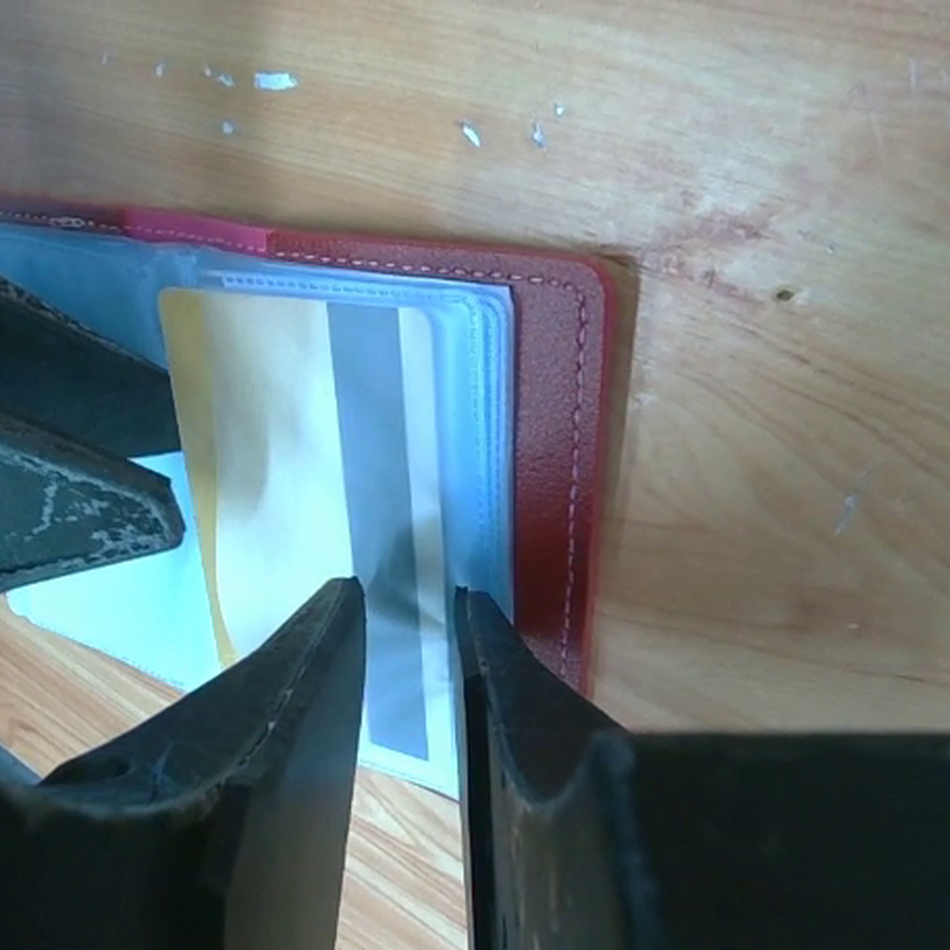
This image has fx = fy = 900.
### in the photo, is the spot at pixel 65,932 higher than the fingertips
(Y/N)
N

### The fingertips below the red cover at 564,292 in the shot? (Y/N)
Y

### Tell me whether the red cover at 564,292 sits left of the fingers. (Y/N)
N

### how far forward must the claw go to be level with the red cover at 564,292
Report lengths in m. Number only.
0.019

